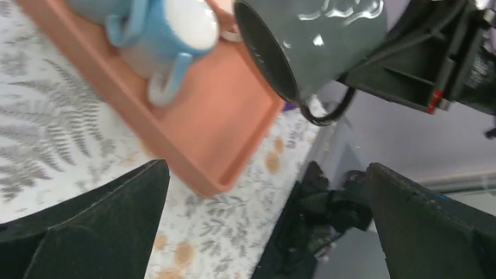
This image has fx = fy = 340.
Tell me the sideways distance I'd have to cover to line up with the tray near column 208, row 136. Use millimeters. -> Left: 85 mm.
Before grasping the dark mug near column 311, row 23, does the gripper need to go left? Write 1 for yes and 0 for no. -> 0
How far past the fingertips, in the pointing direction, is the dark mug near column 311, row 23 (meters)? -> 0.113 m.
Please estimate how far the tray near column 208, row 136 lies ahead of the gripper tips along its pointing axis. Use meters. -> 0.209 m.
